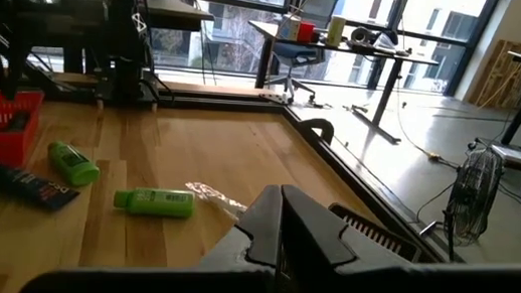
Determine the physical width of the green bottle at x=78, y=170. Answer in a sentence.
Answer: In reality, the green bottle at x=78, y=170 is 3.6 cm wide.
